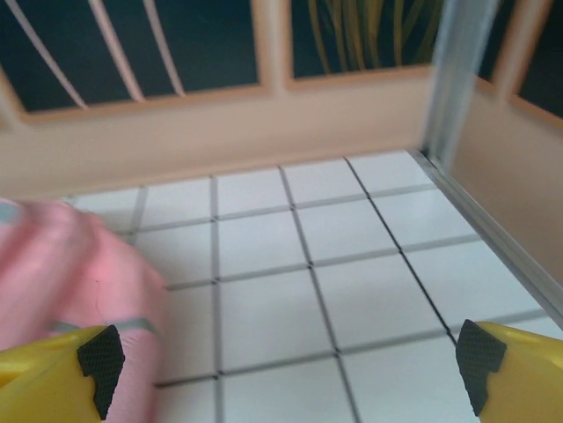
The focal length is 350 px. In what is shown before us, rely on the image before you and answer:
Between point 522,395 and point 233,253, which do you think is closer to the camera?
point 522,395

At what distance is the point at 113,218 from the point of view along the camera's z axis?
45.0cm

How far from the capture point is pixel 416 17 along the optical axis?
0.454 metres

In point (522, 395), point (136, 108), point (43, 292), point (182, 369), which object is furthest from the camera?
point (136, 108)

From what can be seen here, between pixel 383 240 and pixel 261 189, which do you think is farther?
pixel 261 189

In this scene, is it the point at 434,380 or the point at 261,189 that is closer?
the point at 434,380

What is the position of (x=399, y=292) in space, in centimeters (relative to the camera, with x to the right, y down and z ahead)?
(11.5, 7.4, 33.6)

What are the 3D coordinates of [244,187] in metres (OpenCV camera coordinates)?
(-0.050, -0.039, 0.485)

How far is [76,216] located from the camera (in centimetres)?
29.5

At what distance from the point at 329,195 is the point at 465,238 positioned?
0.169 m

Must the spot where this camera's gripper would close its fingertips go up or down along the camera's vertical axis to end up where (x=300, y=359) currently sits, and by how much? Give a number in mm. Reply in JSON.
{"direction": "down", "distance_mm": 86}

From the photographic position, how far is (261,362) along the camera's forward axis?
0.290 m

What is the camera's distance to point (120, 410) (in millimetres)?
198

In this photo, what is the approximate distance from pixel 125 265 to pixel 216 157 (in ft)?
0.935

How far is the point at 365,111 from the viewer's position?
0.523 m

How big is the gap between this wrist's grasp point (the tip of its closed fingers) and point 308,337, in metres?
0.225

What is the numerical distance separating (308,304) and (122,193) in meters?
0.319

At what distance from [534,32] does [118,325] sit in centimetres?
49.6

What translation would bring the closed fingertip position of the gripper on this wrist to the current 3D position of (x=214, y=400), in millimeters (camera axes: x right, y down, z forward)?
(-54, 109, 175)

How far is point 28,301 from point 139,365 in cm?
9.2

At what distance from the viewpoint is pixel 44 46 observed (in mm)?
403

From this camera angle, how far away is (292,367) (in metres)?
0.285

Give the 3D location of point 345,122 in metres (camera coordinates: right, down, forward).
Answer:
(0.098, -0.141, 0.530)

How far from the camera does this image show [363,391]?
0.876ft

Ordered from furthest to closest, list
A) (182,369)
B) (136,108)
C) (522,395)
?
1. (136,108)
2. (182,369)
3. (522,395)

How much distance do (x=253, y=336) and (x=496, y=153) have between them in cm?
38.4

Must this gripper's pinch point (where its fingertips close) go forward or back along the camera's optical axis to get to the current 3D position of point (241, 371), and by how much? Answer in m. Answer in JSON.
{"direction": "forward", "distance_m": 0.192}
